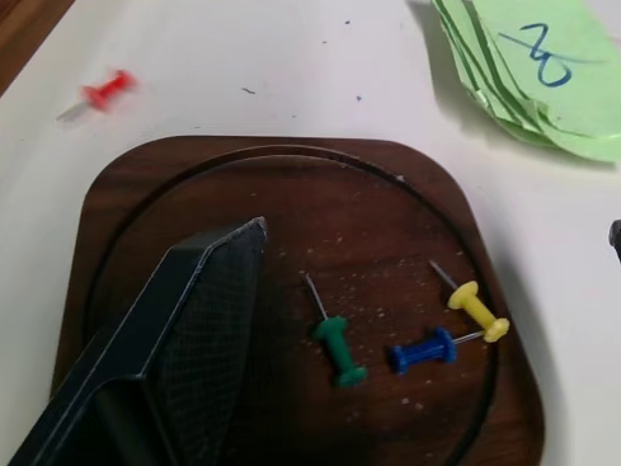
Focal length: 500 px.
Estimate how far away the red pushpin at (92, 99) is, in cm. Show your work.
Actual span ~ 2.4 cm
Edges: (59, 116), (133, 80)
Apparent span = sqrt((133 - 59)**2 + (116 - 80)**2) = 82 px
Distance from the camera = focal length * actual span / apparent span = 500 * 2.4 / 82 = 14.6 cm
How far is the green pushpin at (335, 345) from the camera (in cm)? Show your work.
Actual span ~ 3.0 cm
Edges: (307, 275), (352, 385)
Apparent span = sqrt((352 - 307)**2 + (385 - 275)**2) = 119 px
Distance from the camera = focal length * actual span / apparent span = 500 * 3.0 / 119 = 12.6 cm
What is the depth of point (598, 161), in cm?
19.0
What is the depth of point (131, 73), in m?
0.159
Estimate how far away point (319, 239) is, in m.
0.136
